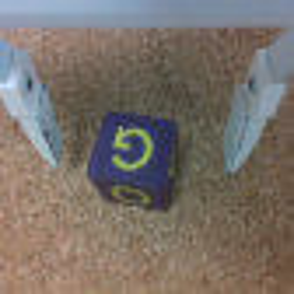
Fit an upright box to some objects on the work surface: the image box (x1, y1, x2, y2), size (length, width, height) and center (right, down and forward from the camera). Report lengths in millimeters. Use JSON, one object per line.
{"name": "purple cube", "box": [88, 112, 175, 210], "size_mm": [36, 34, 35], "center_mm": [-4, 9, 177]}

